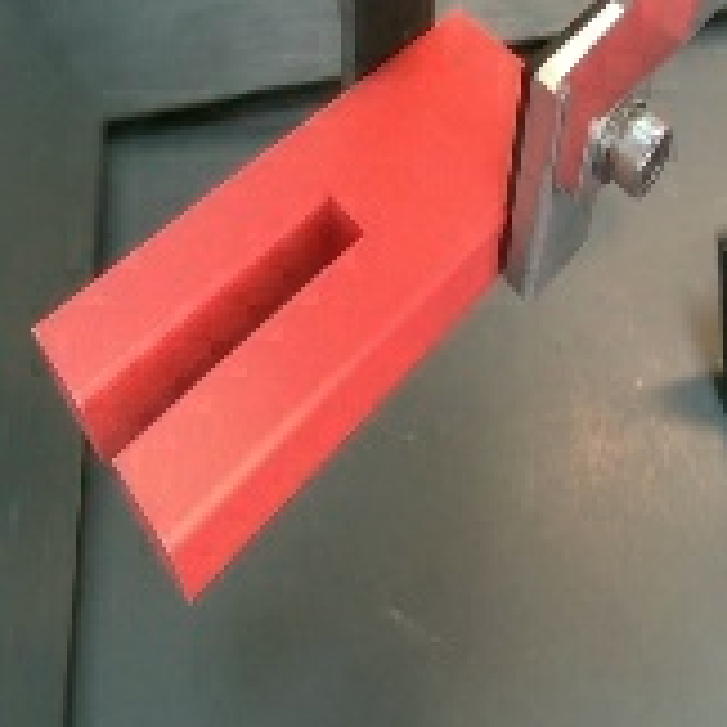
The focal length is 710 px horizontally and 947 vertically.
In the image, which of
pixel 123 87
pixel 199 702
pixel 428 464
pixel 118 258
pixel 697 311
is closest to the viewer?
pixel 199 702

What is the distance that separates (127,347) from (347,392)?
0.120ft

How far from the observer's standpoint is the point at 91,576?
0.214 meters

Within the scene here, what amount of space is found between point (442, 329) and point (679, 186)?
0.605 ft

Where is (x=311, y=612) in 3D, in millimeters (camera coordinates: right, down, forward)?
(-14, 53, 205)

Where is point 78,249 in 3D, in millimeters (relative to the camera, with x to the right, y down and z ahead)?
(-101, -31, 254)

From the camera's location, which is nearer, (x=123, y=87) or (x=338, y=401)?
(x=338, y=401)

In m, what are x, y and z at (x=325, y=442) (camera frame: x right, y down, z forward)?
(-0.006, 0.010, 0.122)

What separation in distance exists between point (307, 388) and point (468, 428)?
120 mm

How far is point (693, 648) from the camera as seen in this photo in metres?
0.194

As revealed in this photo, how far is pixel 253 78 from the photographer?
0.293 meters

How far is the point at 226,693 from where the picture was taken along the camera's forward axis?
0.196 m

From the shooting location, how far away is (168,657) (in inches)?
7.94

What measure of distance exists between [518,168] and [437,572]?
11.2 cm

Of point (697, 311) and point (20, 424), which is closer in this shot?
point (20, 424)

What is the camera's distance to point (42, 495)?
0.207 m

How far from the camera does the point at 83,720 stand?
0.196m

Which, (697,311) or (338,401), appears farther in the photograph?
(697,311)

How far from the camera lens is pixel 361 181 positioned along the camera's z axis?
0.453ft

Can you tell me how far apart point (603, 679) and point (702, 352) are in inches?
3.82

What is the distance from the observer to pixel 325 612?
0.205 m

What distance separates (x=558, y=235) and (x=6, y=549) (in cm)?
15.5

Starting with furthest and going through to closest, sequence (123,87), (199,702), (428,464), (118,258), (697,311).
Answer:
(123,87), (118,258), (697,311), (428,464), (199,702)
